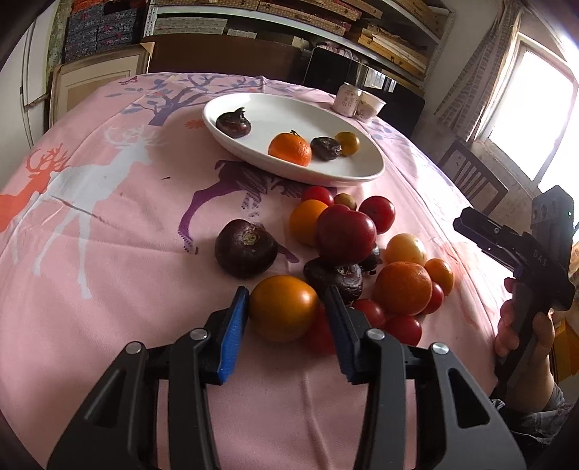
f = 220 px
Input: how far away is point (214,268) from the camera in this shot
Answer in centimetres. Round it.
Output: roughly 14 centimetres
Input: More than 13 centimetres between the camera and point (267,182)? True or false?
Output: true
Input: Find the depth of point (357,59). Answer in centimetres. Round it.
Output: roughly 109 centimetres
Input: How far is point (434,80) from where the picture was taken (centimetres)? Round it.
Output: roughly 112 centimetres
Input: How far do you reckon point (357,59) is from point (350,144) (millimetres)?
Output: roughly 1405 millimetres
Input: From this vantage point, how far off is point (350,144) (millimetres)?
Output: roughly 289 millimetres
